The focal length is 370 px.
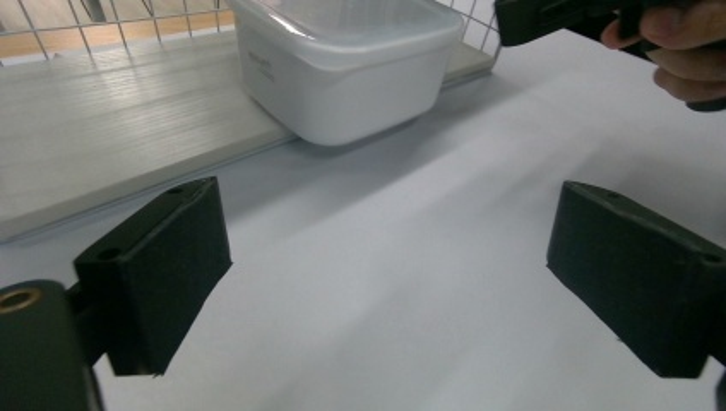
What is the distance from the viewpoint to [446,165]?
10.07 inches

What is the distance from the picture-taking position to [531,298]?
18.3cm

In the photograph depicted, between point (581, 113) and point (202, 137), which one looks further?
point (581, 113)

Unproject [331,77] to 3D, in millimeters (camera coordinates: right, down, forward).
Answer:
(-15, -65, 190)

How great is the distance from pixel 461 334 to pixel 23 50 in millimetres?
377

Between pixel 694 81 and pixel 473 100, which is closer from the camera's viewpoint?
pixel 694 81

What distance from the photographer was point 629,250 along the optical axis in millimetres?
76

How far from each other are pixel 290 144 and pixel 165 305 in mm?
187

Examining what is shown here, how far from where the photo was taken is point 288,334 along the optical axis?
6.08 inches

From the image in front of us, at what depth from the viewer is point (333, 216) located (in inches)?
8.14

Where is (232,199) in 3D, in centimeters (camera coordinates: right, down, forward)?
(-7.2, -0.3, 20.7)

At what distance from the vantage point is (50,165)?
186 mm

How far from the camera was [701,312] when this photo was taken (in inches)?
2.55

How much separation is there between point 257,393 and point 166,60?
0.256 m

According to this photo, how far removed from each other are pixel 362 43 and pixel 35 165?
0.576ft

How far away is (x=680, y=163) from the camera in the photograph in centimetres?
29.7

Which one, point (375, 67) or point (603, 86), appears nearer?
point (375, 67)

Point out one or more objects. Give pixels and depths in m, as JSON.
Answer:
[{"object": "container", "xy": [346, 59], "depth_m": 0.184}]
